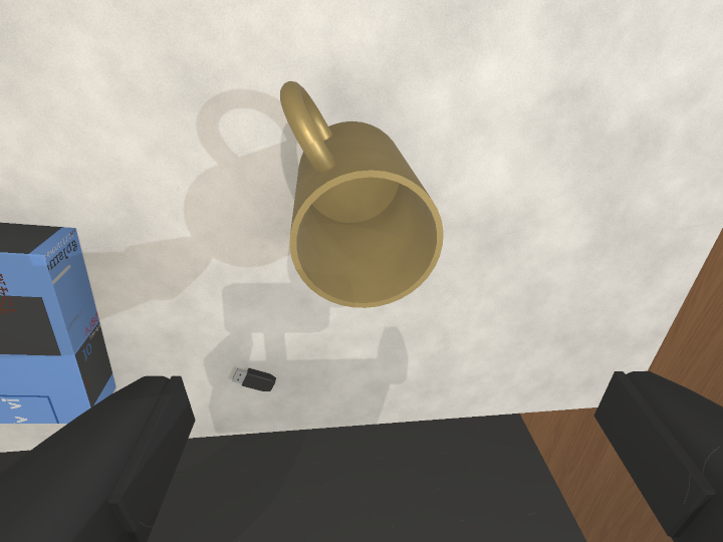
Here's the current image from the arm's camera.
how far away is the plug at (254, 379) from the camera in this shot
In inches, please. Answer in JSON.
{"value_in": 13.6}
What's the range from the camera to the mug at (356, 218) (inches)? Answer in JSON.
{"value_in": 11.1}
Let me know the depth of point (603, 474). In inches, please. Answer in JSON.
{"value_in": 67.5}
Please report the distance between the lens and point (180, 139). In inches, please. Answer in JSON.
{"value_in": 9.7}
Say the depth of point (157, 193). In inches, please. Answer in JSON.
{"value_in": 10.3}
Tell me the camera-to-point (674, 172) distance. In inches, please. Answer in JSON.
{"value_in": 11.4}
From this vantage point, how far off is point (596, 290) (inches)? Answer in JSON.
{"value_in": 13.4}
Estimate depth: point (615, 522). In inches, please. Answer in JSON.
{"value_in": 77.0}
